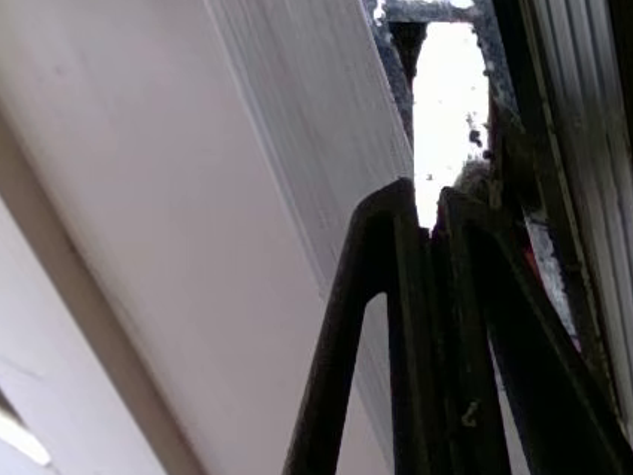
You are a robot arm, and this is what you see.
how much behind the surface at (194, 52) is the surface at (259, 288)
(in inches) Number only. 5.4
Depth-wise, which is further back, the surface at (125, 8) or the surface at (274, 313)? surface at (274, 313)
Camera distance of the surface at (273, 304) (inches)? Number only. 26.9
Depth estimate for the surface at (180, 164), please. (in inches) Number only. 25.2
